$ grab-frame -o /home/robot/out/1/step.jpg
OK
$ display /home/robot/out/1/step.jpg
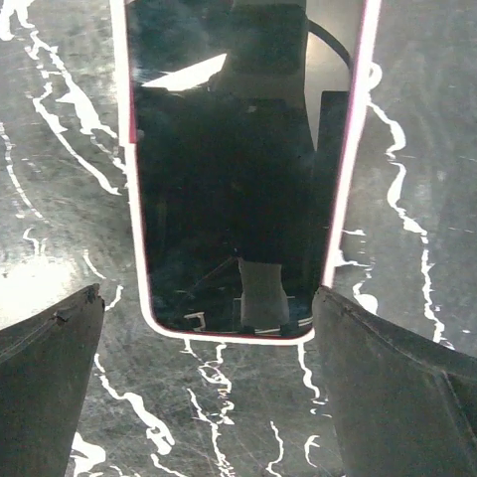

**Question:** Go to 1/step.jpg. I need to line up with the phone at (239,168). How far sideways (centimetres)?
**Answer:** 1.2 centimeters right

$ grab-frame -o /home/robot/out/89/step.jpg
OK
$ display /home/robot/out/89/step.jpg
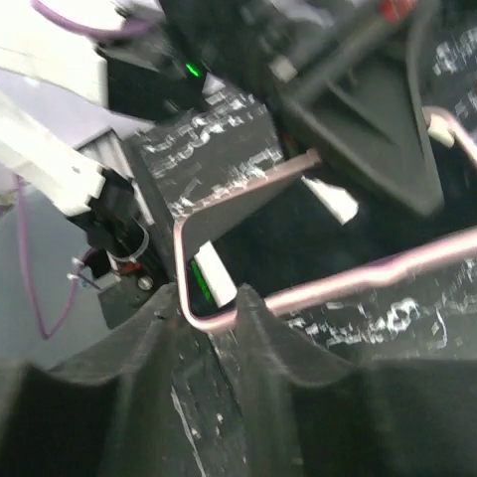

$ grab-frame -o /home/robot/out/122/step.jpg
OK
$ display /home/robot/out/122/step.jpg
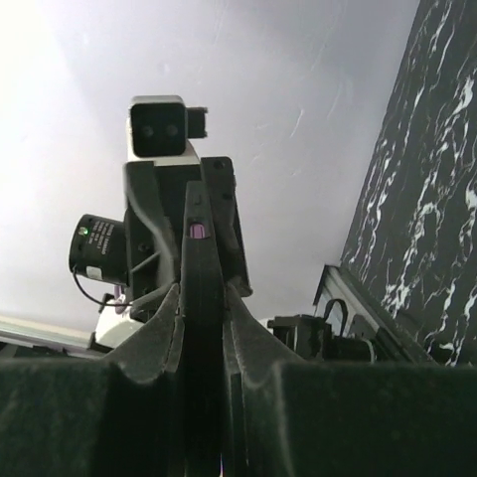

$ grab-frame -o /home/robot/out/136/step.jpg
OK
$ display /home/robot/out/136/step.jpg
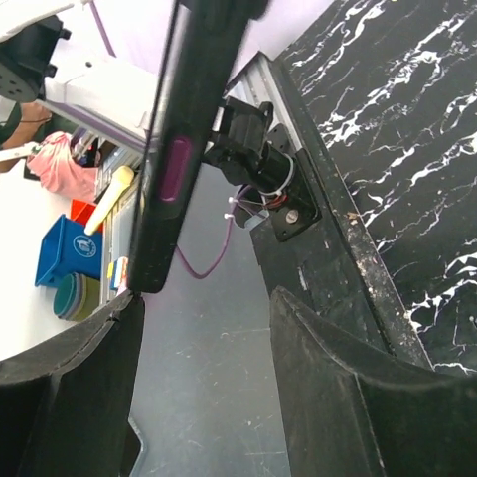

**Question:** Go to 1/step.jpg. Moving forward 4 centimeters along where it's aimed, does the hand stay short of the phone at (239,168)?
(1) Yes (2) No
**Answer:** (2)

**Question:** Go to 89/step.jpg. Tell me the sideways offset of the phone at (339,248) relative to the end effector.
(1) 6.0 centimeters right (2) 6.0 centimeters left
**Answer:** (1)

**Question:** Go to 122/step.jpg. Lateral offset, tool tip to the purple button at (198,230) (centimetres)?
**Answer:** 0.3 centimeters left

